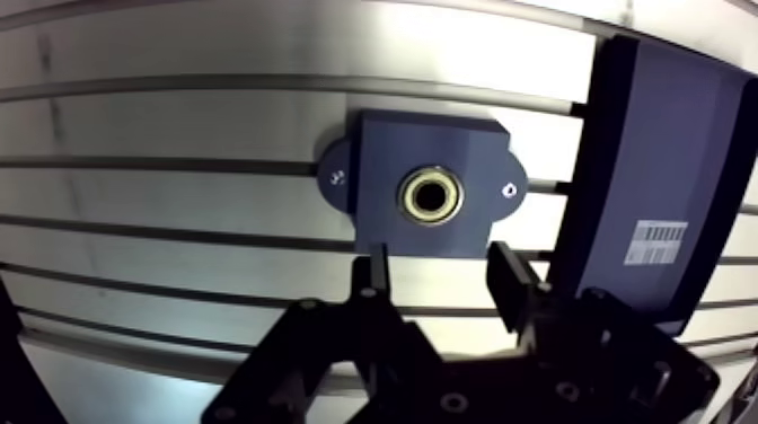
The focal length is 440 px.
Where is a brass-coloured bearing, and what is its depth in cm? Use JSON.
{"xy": [430, 197], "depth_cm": 22.5}
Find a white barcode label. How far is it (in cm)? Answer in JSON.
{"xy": [659, 235], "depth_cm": 25.3}
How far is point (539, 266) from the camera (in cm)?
27.4
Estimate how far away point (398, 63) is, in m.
0.213
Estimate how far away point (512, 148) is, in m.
0.234
